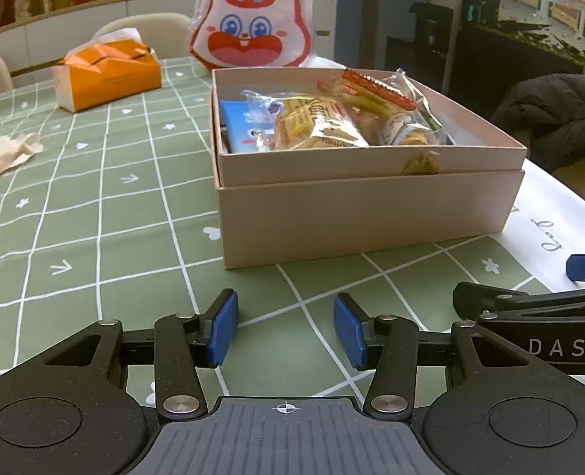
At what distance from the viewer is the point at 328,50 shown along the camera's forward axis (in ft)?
4.609

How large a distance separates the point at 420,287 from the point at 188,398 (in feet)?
0.511

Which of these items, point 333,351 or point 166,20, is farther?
point 166,20

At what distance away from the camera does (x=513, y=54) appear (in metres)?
1.533

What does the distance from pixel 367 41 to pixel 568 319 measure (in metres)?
3.329

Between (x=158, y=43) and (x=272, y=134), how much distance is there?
93.3 cm

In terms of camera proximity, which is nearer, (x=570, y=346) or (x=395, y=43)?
(x=570, y=346)

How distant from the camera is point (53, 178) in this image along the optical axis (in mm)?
267

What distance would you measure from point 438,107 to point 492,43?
201.5 cm

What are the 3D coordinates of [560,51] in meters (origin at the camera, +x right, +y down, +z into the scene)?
(1.454, -0.966, 1.279)

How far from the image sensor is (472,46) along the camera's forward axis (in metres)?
1.779

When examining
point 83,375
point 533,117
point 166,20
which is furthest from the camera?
point 166,20

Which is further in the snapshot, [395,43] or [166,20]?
[395,43]

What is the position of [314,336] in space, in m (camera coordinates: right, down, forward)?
(0.011, 0.047, 0.163)

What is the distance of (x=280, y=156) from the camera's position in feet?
0.529

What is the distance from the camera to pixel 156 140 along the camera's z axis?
0.331m

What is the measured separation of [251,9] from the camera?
477 mm

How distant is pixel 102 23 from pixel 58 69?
0.900m

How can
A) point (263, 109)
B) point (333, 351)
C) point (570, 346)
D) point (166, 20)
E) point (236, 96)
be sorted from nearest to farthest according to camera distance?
point (570, 346) < point (333, 351) < point (263, 109) < point (236, 96) < point (166, 20)

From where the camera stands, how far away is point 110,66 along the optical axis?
0.419m

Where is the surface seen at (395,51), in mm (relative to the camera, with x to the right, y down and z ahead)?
(745, -1318, 2190)

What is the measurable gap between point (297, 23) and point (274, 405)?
578 millimetres

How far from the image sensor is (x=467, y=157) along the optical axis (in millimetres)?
186
